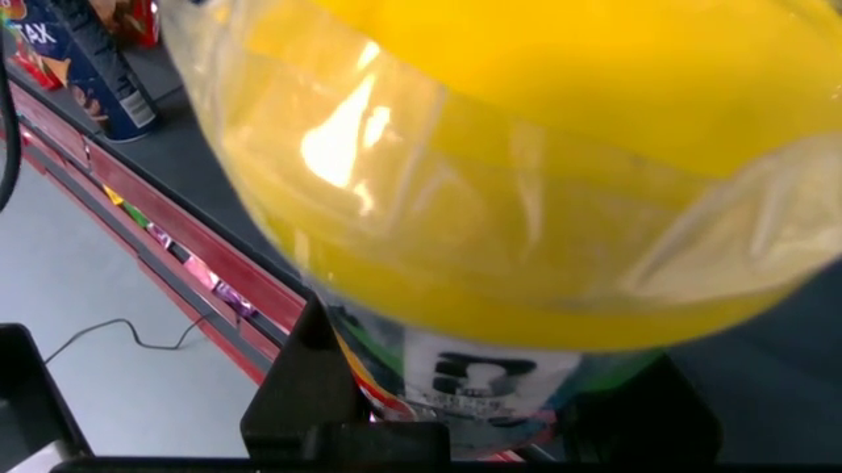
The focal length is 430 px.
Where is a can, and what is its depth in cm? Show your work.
Pixel: (62, 30)
Endpoints: (61, 81), (111, 38)
Size in pixels = √((111 - 61)² + (81 - 38)²) = 66 px
Physical size ≈ 6.5 cm
Distance = focal length · physical size / size in pixels = 430 · 6.5 / 66 = 42.3 cm
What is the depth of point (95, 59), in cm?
41.7
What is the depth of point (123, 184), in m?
0.468
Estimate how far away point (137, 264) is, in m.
1.534
